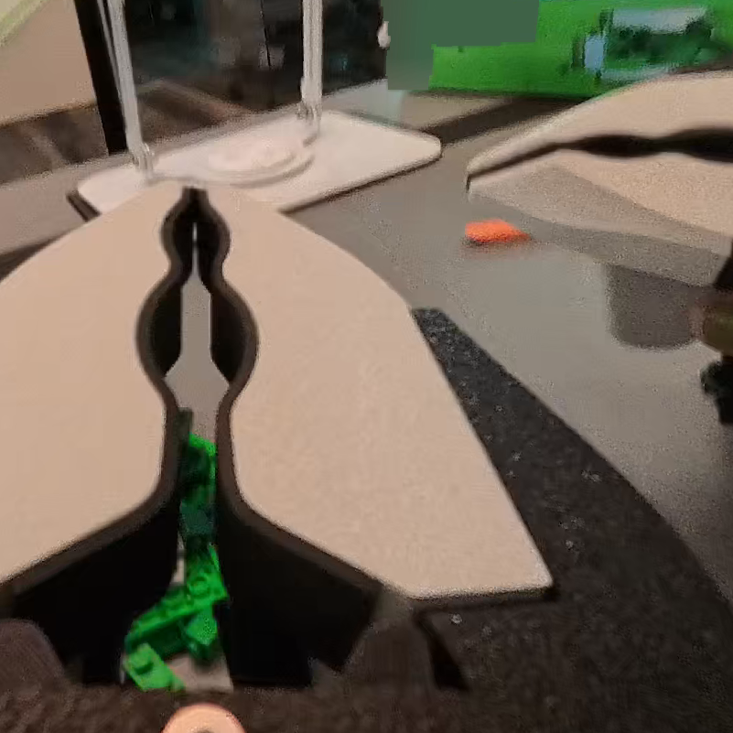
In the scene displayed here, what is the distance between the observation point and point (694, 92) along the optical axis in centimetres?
19.9

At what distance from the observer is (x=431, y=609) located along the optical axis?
7.0 cm

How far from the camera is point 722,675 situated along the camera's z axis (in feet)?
0.23

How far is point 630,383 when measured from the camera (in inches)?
11.48

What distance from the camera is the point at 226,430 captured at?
0.260 feet

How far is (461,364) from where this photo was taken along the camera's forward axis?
94 millimetres

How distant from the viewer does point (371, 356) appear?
0.09 meters

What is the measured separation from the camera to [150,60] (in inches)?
144.45
